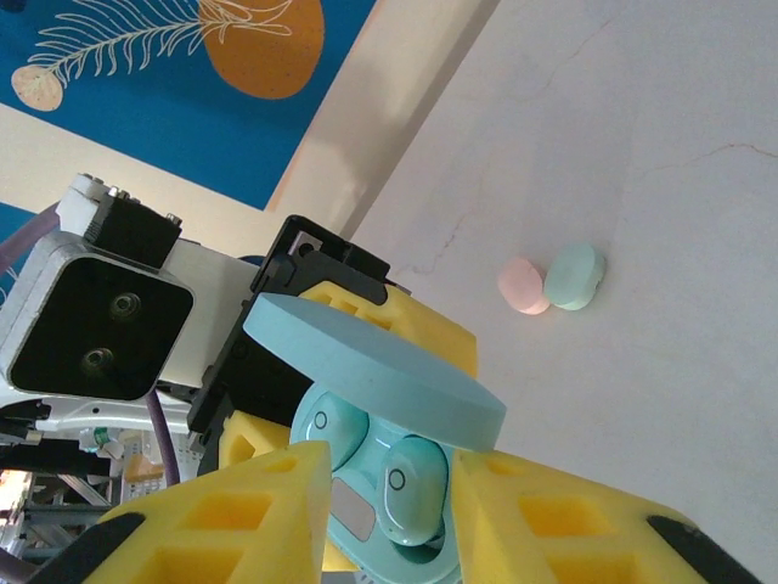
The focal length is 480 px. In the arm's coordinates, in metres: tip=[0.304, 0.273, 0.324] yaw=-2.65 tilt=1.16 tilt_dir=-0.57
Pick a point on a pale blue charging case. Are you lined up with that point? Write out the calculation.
Pale blue charging case: pixel (393, 408)
Going straight down, the gripper lands at: (409, 464)
Offset right in the picture ~ 0.014 m (as if seen from straight overhead; perspective puts the point's pixel left of the landing spot)
Offset up in the picture ~ 0.006 m
Picture right, in the arm's axes = (cos(yaw), sin(yaw)) = (cos(-2.65), sin(-2.65)) = (-0.882, -0.472)
Picture up, in the arm's axes = (-sin(yaw), cos(yaw)) = (0.472, -0.882)
Move = offset right * picture right + offset up * picture up = 0.014 * (-0.882, -0.472) + 0.006 * (0.472, -0.882) = (-0.010, -0.012) m
Goal = tip + move = (0.304, 0.273) + (-0.010, -0.012) = (0.294, 0.261) m
Length of the move = sqrt((-0.010)**2 + (-0.012)**2) = 0.016 m
Lined up (within 0.02 m)? 0.016 < 0.02, so yes
